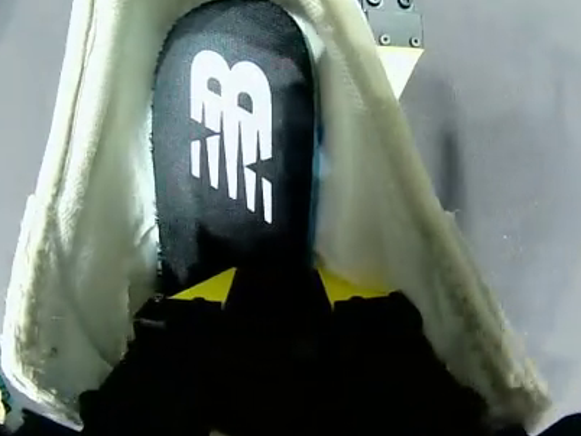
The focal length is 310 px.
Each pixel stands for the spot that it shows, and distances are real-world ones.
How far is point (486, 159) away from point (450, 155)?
21 millimetres

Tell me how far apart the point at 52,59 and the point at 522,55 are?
0.295 m

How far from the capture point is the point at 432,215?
0.066 metres

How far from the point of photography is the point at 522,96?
0.116 m

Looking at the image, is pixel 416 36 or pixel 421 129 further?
pixel 421 129

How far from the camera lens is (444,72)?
12.0 cm

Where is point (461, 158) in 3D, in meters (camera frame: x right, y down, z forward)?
(0.081, -0.025, 0.126)

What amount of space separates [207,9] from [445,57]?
4.39 inches

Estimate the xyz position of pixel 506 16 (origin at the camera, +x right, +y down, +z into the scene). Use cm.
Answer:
(12.3, -10.2, 11.0)

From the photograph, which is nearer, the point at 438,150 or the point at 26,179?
the point at 438,150

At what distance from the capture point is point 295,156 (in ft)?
0.362

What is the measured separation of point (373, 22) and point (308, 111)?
0.040 metres

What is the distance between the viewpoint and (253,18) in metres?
0.095

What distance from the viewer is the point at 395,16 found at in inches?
3.20

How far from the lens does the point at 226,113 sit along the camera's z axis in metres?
0.106

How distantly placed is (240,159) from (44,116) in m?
0.156

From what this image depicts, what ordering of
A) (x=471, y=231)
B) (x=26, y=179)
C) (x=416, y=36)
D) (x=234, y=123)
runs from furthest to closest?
(x=26, y=179) > (x=471, y=231) > (x=234, y=123) > (x=416, y=36)

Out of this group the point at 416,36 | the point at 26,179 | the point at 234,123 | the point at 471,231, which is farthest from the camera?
the point at 26,179

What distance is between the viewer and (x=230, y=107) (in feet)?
0.346

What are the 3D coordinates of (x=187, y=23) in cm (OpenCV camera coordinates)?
(-4.0, -7.2, 9.4)

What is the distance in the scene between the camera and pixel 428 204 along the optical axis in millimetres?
66

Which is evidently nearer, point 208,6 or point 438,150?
point 208,6

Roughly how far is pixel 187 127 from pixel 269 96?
3.3 cm
